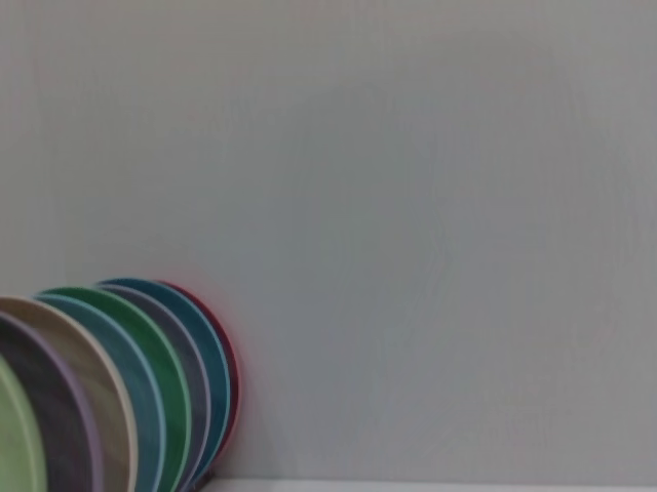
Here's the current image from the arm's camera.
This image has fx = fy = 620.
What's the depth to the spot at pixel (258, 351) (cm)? 56.2cm
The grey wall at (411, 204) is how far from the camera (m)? 0.496m
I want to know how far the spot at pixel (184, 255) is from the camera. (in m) 0.584m
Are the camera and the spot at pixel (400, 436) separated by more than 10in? yep
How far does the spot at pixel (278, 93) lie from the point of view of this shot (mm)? 531mm
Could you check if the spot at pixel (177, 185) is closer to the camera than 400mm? nope
